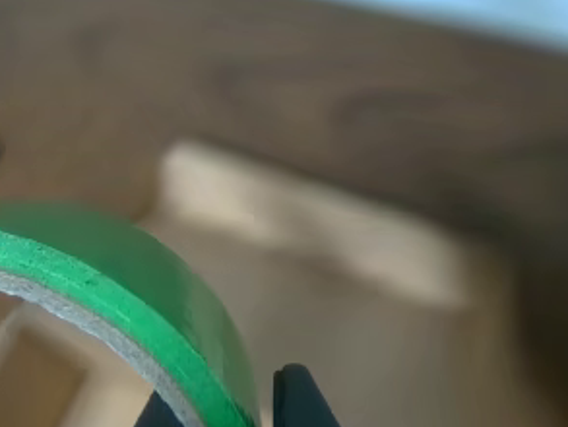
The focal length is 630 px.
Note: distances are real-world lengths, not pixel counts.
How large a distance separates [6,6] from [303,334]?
34.0 centimetres

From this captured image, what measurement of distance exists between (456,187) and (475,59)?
101 mm

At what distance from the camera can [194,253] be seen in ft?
1.244

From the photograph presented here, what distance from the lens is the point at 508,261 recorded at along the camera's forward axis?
0.373 m

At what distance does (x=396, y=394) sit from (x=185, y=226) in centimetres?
15.6

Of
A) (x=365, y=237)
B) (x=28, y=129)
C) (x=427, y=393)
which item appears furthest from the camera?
(x=28, y=129)

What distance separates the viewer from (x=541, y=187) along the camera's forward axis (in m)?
0.392

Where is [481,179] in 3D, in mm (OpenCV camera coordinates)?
(121, -21, 395)

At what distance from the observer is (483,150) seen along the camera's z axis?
1.323ft

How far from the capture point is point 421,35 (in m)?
0.443

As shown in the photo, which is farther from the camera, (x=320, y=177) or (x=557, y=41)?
(x=557, y=41)

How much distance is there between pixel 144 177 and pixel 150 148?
22 mm

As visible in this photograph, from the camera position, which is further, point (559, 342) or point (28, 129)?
point (28, 129)

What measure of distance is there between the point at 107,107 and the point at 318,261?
182 mm

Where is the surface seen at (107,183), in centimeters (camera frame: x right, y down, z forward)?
(-11.5, -2.0, 40.1)

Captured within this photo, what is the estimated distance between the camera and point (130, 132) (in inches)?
16.42

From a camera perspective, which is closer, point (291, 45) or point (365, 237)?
point (365, 237)

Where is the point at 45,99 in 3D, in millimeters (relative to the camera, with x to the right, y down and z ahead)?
(-168, -80, 431)

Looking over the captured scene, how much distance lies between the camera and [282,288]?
1.212 ft

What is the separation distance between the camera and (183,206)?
390 millimetres

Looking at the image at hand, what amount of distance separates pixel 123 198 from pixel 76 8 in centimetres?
17.1

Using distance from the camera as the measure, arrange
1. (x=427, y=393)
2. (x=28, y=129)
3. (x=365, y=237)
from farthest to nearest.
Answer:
(x=28, y=129) > (x=365, y=237) > (x=427, y=393)

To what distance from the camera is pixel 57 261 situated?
0.070 meters
